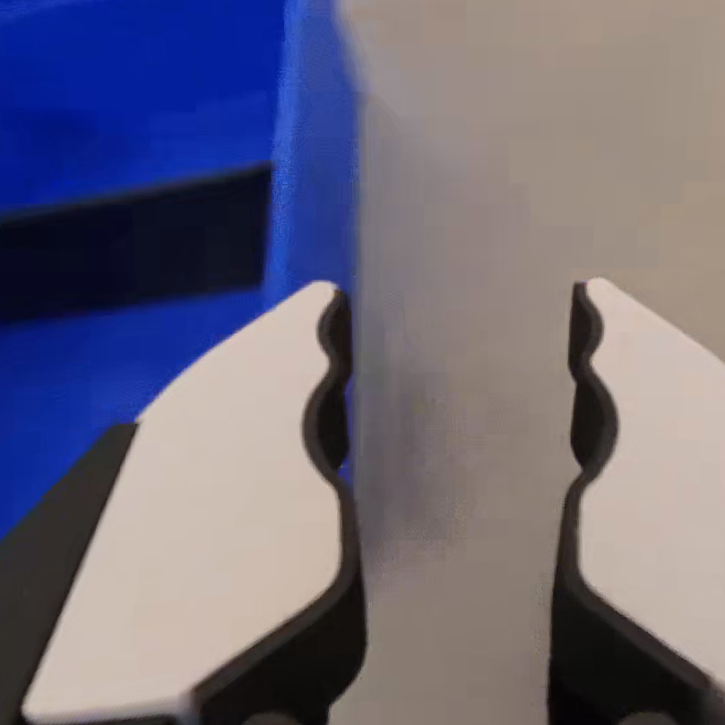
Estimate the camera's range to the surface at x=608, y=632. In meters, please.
roughly 0.066 m
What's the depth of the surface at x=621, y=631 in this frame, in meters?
roughly 0.065 m
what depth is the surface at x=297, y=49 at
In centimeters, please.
roughly 26.4 cm
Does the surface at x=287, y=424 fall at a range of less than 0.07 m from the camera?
nope
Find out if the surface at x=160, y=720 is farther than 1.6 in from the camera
yep
